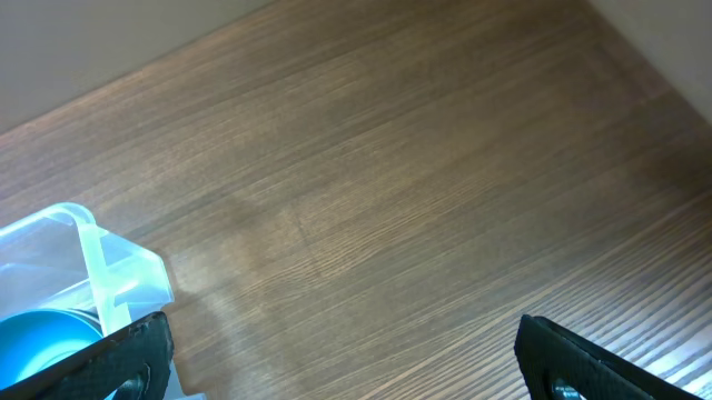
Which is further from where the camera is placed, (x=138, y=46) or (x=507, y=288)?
(x=138, y=46)

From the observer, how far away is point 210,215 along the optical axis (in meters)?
0.437

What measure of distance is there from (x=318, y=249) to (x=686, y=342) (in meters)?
0.393

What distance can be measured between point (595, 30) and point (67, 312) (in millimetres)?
698

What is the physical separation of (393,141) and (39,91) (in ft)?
1.524

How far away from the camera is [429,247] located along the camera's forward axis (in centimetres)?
41.0

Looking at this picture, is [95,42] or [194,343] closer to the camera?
[194,343]

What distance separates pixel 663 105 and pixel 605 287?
0.818 ft

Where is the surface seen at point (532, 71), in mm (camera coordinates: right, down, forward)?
(237, -168, 472)

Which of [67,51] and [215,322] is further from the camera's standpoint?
[67,51]

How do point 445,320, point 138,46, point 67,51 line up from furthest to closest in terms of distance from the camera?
point 138,46, point 67,51, point 445,320

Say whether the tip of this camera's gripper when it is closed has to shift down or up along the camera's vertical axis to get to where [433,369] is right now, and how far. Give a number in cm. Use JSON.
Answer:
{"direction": "down", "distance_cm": 14.2}

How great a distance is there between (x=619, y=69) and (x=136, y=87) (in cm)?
65.0

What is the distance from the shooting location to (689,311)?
0.374m

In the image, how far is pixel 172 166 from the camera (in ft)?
1.508

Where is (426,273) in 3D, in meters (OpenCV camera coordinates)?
(0.082, 0.084, 0.401)

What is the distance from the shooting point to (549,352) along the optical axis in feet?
0.266

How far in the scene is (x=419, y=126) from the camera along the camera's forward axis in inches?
18.02

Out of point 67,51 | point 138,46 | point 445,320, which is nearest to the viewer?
point 445,320

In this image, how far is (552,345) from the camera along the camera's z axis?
8.0cm

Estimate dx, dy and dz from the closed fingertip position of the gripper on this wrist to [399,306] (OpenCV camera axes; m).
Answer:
(0.051, 0.082, 0.298)

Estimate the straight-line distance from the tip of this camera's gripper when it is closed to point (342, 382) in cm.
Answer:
31.9

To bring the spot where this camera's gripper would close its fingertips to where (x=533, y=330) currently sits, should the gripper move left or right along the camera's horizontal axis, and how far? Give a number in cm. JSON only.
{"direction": "right", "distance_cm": 4.5}

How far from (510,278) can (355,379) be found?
198 mm

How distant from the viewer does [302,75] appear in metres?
0.491

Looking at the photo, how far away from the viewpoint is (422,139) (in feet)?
1.481

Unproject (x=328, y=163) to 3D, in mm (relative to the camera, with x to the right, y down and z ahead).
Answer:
(-30, -43, 449)
